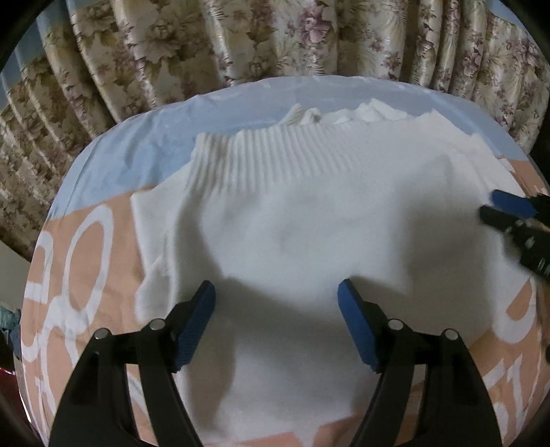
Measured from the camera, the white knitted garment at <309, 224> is 14.3 centimeters away.
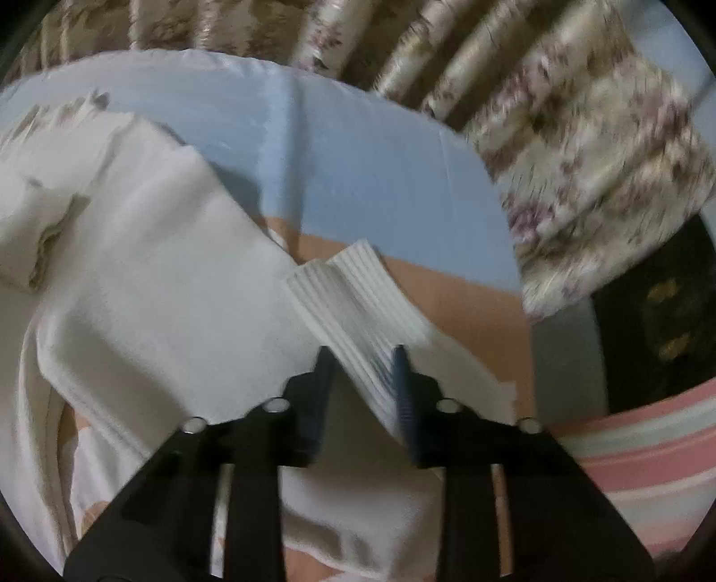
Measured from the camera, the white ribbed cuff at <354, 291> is 13.4 centimeters away.
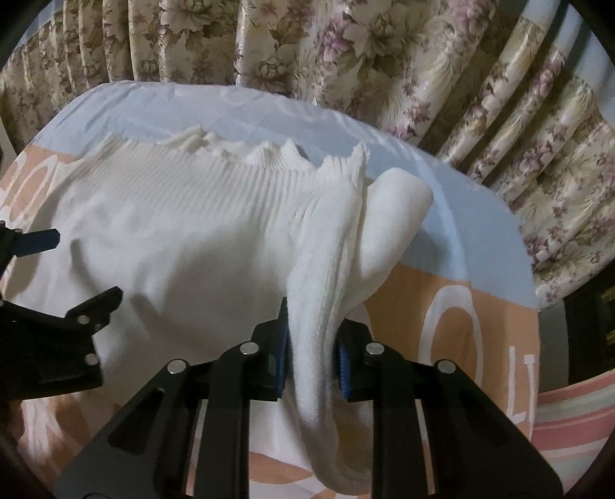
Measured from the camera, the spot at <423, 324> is 19.3 centimeters away.
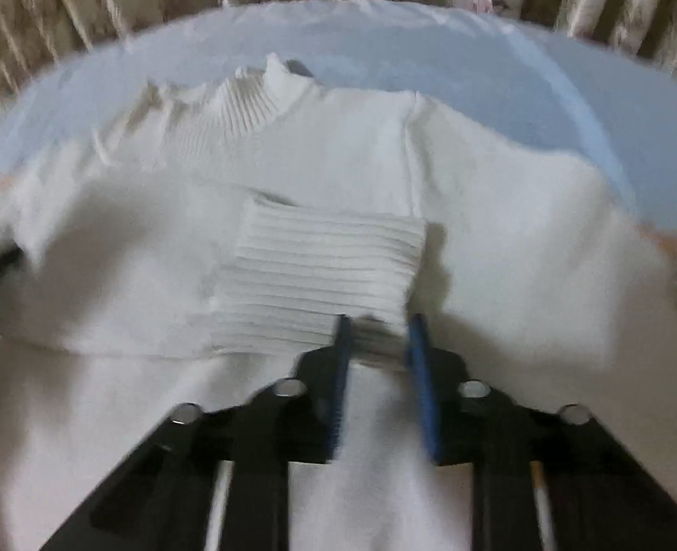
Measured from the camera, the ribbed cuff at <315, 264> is 14.0 centimeters away.
